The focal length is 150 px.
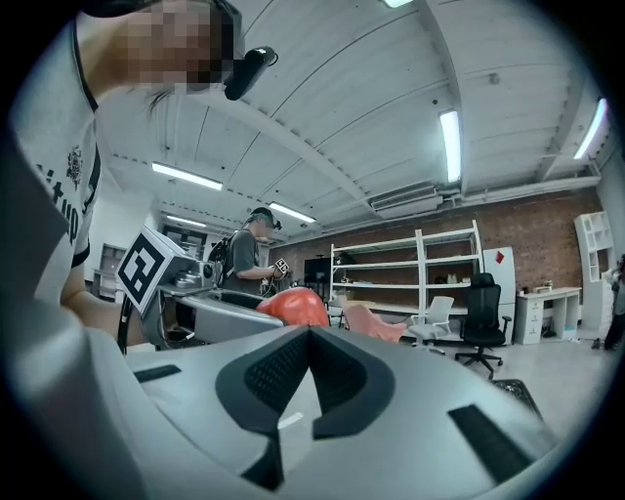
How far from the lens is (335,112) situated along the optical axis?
1.156 metres

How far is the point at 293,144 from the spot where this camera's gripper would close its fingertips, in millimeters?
1843

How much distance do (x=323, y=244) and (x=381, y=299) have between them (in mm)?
2139

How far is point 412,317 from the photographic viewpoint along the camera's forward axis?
175.2cm

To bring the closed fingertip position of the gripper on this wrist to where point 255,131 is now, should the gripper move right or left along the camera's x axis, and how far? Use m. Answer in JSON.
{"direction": "left", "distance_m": 0.646}

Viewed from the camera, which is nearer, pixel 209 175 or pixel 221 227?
pixel 209 175

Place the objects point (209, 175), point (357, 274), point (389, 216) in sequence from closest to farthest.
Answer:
point (209, 175)
point (389, 216)
point (357, 274)

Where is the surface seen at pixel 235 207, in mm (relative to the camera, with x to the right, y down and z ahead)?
(-1840, -998, 3262)

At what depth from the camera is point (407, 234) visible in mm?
2646

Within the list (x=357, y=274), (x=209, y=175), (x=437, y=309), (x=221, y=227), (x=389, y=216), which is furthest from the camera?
(x=221, y=227)

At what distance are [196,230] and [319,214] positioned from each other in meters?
4.230

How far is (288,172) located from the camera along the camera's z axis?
6.929 feet

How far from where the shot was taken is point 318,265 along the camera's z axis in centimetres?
385.4

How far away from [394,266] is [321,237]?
2.288 metres

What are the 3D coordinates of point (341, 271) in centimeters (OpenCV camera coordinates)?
(66.5, 52.7, 325.6)

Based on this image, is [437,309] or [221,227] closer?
[437,309]

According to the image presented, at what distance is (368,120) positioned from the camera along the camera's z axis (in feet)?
3.911

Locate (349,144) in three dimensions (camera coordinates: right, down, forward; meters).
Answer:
(0.452, -1.273, 1.538)

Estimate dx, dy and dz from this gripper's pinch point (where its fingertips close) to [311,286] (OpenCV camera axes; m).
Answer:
(-0.016, 0.992, 3.857)

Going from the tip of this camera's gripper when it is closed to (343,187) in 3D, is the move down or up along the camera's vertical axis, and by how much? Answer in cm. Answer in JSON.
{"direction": "up", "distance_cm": 99.6}

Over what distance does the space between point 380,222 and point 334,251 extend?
121.8 centimetres

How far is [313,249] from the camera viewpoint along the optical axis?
444.3cm

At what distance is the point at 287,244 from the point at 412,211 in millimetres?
4149

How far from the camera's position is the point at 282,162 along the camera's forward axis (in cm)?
190.9

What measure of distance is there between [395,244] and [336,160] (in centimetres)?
174.0

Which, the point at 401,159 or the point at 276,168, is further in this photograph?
the point at 276,168

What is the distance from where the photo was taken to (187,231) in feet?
13.367
